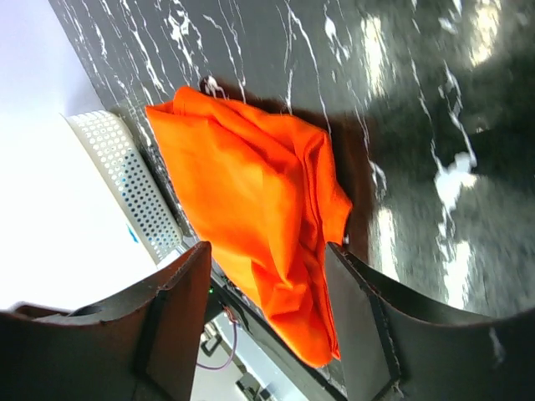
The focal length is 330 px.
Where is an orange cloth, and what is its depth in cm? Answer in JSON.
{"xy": [276, 209], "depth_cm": 18.6}
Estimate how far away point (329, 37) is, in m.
0.147
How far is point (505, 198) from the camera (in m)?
0.122
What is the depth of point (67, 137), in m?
0.705
